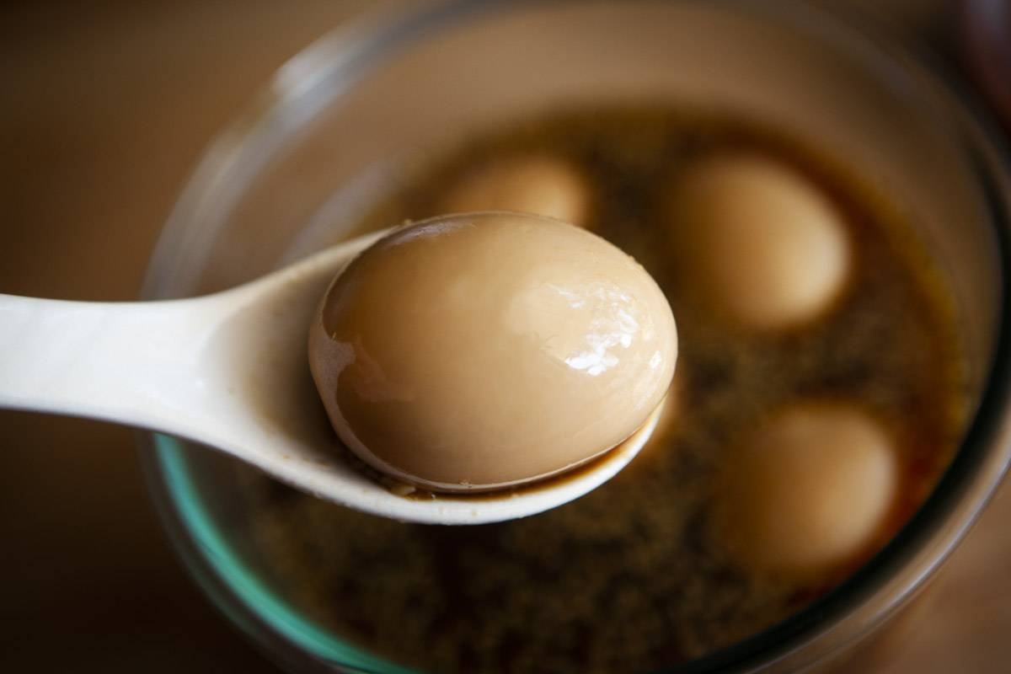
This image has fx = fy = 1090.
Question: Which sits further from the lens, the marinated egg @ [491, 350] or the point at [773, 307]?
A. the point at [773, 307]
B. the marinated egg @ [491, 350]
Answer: A.

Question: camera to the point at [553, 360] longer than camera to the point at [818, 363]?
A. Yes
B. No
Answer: B.

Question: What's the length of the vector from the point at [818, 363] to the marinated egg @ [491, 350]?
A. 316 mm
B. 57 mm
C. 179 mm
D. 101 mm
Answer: D.

